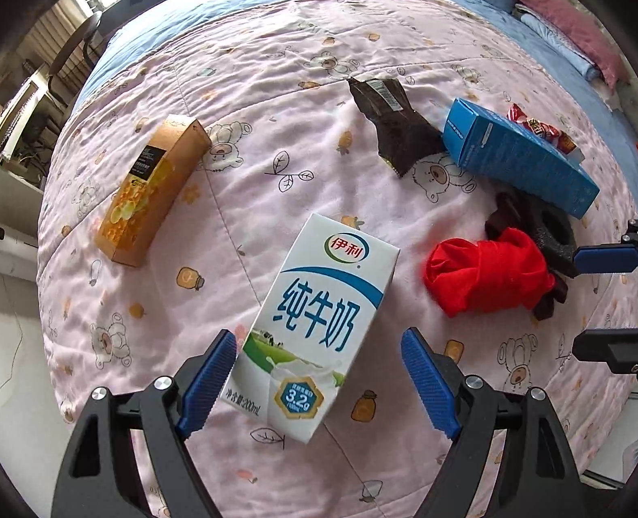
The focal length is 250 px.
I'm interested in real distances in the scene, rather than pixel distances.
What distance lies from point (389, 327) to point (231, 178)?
0.156 meters

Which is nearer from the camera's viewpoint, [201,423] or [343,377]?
[201,423]

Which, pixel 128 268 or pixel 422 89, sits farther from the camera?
pixel 422 89

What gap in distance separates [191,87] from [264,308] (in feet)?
0.905

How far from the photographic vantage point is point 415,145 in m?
0.169

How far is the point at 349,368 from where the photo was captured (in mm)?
108

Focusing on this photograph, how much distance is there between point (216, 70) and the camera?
8.57 inches

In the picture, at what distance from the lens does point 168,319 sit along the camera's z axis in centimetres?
15.3

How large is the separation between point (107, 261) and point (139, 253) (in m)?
0.053

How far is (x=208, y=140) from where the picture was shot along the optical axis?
18.2 cm

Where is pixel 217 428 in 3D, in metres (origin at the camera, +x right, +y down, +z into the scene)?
(-0.070, 0.116, 0.132)

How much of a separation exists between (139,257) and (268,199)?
114mm

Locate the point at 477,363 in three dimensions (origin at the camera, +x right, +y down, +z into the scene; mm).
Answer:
(111, 72, 138)

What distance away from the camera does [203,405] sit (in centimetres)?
7.2

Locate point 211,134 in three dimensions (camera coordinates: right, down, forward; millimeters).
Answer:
(-96, -113, 190)

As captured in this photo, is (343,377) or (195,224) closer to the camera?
(343,377)

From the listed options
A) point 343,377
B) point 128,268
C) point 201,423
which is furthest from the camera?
point 128,268

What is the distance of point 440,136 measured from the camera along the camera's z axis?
176 millimetres

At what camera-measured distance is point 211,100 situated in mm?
203

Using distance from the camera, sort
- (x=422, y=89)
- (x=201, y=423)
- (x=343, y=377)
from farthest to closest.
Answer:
(x=422, y=89), (x=343, y=377), (x=201, y=423)

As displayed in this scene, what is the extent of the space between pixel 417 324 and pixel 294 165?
0.142m

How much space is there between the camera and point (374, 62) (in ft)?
0.706

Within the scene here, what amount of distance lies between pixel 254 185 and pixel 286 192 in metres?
0.026
